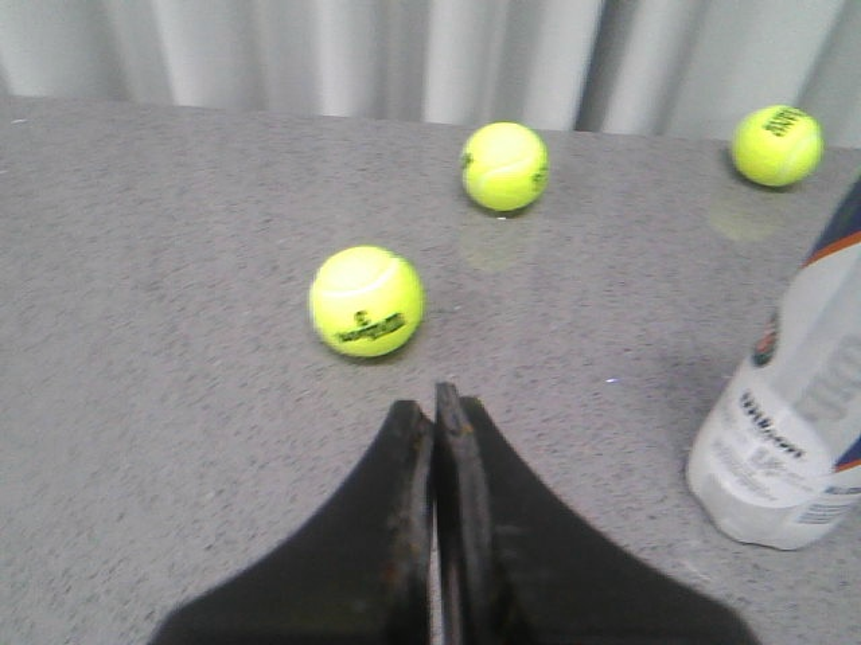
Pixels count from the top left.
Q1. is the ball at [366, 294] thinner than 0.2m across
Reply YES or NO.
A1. YES.

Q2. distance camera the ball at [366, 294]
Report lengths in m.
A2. About 0.371m from the camera.

